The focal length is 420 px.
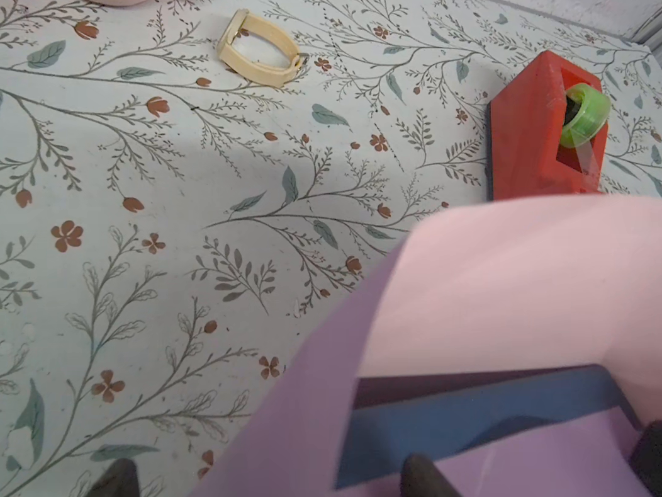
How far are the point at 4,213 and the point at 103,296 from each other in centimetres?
6.8

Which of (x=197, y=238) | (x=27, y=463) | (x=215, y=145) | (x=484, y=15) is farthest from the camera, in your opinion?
(x=484, y=15)

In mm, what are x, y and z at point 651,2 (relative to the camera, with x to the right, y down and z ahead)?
(447, -327, 662)

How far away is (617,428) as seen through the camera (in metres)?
0.14

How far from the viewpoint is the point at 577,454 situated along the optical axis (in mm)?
130

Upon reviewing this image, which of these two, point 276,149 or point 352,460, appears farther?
point 276,149

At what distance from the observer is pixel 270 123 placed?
1.005 ft

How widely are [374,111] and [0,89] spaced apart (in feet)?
0.88

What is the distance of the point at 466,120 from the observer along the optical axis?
40.9cm

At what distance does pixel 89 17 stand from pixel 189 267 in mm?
191

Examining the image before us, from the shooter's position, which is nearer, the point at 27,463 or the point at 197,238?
the point at 27,463

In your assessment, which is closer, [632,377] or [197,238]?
[632,377]

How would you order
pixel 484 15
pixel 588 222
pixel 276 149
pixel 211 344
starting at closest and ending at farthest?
pixel 588 222
pixel 211 344
pixel 276 149
pixel 484 15

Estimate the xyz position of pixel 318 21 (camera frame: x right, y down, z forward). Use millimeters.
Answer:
(-14, -193, 382)

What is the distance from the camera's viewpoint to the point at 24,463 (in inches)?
6.63

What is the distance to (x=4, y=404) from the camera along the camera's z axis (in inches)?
6.80

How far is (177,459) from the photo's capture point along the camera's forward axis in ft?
0.64

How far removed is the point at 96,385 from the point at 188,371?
0.04 metres

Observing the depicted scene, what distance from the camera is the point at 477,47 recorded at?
1.555ft

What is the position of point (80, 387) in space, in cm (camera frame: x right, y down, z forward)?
(-12.0, 6.2, 18.9)

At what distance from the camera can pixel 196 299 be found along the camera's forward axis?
230 millimetres

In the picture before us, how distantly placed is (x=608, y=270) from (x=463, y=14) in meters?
0.46

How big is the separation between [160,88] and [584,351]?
0.27 m
